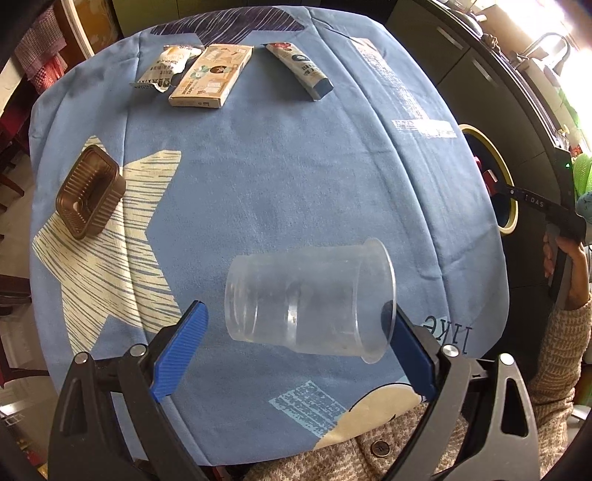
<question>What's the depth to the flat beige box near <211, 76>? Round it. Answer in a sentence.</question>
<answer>I'd estimate 7 inches.</answer>
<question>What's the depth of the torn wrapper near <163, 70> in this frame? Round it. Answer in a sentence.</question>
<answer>It's 6 inches away.</answer>
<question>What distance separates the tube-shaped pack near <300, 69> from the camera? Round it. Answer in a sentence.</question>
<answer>I'd say 7 inches.</answer>
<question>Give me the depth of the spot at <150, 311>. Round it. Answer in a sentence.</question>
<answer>The spot at <150, 311> sits about 6 inches away.</answer>
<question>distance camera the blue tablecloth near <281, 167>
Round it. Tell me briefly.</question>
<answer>About 7 inches from the camera.</answer>
